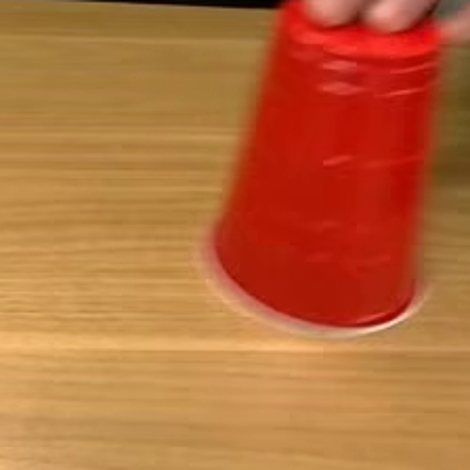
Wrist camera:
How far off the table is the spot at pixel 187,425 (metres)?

0.000 m

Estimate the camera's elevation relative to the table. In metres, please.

0.226 m

